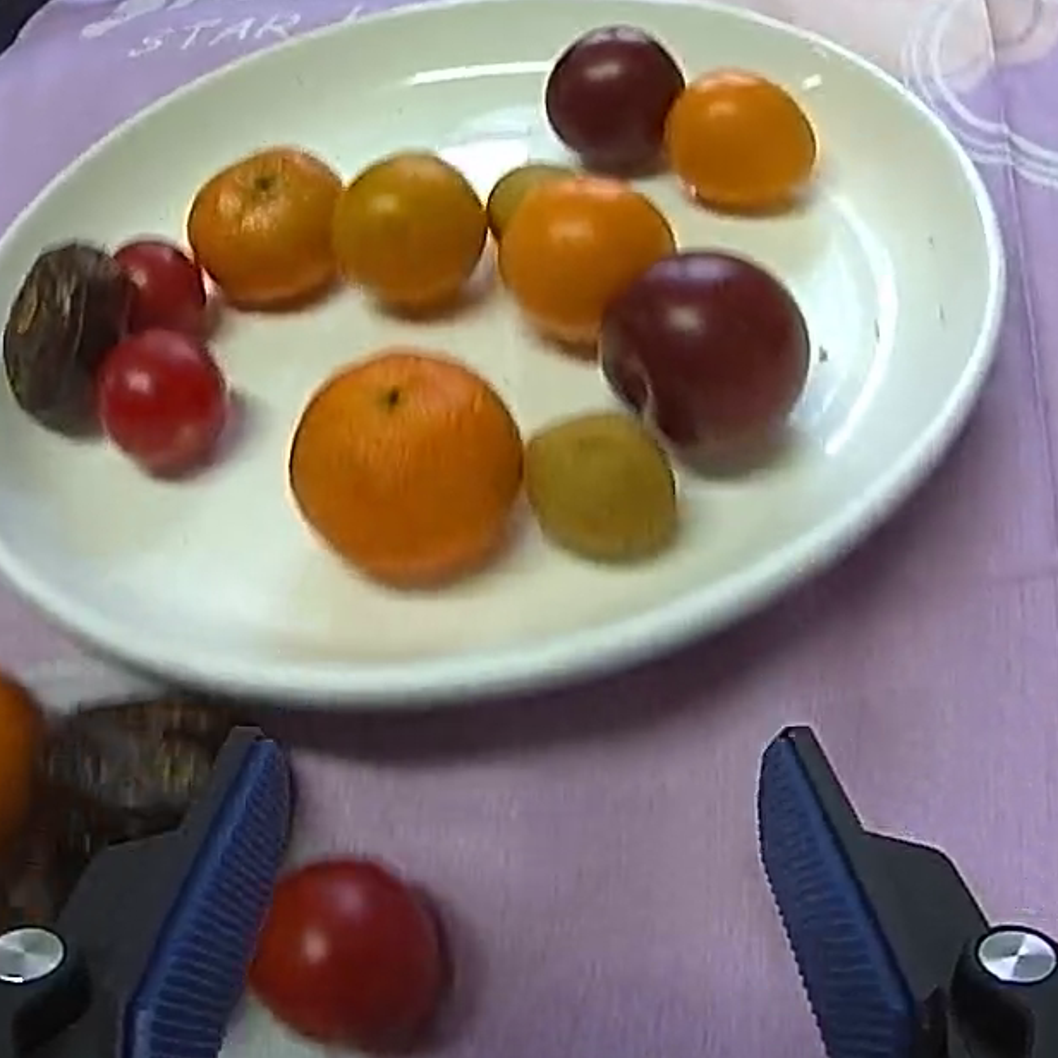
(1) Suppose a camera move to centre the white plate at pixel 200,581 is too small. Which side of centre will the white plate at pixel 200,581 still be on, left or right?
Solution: left
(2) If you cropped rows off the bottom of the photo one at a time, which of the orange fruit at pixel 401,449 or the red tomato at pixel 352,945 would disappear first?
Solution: the red tomato
